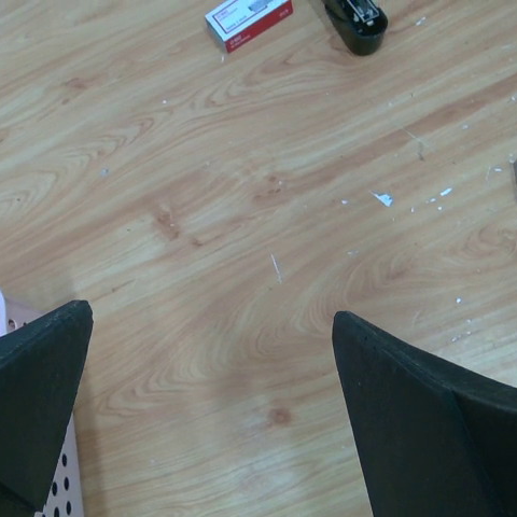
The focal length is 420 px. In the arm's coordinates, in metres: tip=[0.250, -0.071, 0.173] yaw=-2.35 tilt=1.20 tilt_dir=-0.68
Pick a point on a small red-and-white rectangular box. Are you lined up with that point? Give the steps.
Small red-and-white rectangular box: pixel (239, 21)
Going straight down, the gripper lands at: (267, 357)
Offset right in the picture: about -0.015 m
Offset up in the picture: about 0.284 m
Picture right, in the arm's axes = (cos(yaw), sin(yaw)) = (cos(-2.35), sin(-2.35)) = (-0.703, -0.711)
Picture up, in the arm's axes = (-sin(yaw), cos(yaw)) = (0.711, -0.703)
Move = offset right * picture right + offset up * picture up = -0.015 * (-0.703, -0.711) + 0.284 * (0.711, -0.703) = (0.212, -0.189) m
New position = tip + move = (0.250, -0.071) + (0.212, -0.189) = (0.462, -0.260) m
Distance to move = sqrt(0.212^2 + (-0.189)^2) = 0.284 m
Lined up (within 0.02 m)? 0.284 >= 0.02, so no
